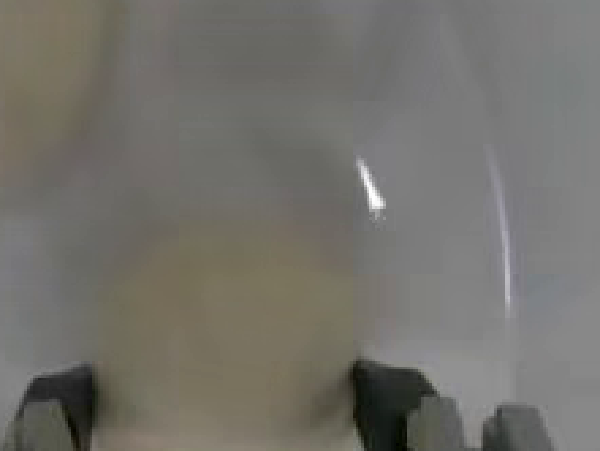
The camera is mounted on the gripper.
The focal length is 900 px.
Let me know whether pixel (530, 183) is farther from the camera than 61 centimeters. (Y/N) N
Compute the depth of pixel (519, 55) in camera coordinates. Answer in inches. ~10.9 inches
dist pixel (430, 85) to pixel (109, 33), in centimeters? ~8.6 centimeters
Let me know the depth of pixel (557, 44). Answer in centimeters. ~28.3 centimeters
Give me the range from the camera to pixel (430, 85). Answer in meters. ~0.243 meters
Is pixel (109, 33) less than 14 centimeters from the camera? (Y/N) N
